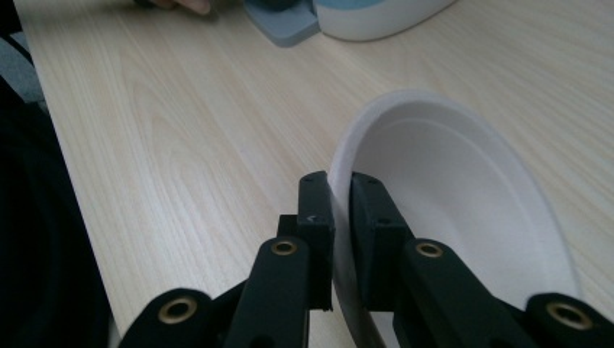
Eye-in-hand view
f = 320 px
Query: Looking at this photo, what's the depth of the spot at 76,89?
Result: 253 millimeters from the camera.
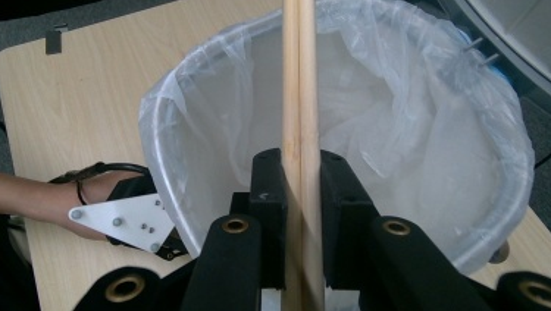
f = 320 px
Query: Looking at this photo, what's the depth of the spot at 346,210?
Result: 74 millimeters from the camera.
